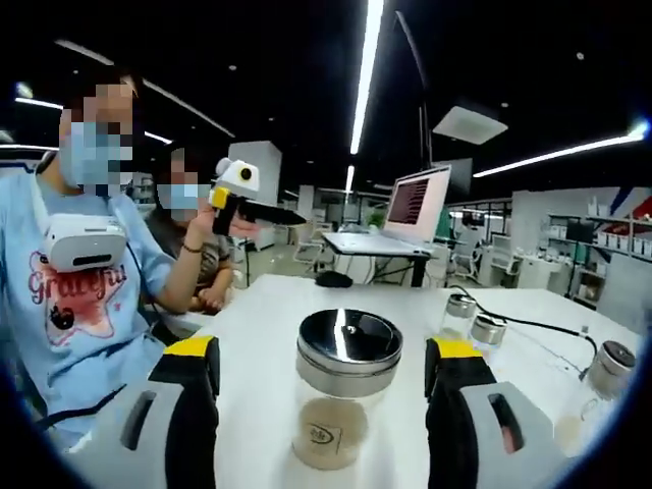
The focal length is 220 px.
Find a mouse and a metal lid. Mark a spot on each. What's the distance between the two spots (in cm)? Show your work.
Mouse: pixel (329, 279), depth: about 55.7 cm
Metal lid: pixel (460, 306), depth: about 24.1 cm
Gap in the image plane: about 17.2 cm
Depth gap = 55.7 - 24.1 = 31.6 cm
Straight-line distance = sqrt(gap in the image plane^2 + depth gap^2) = sqrt(17.2^2 + 31.6^2) = 36.0 cm
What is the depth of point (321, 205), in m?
5.306
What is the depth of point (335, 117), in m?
3.237
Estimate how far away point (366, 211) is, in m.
5.208
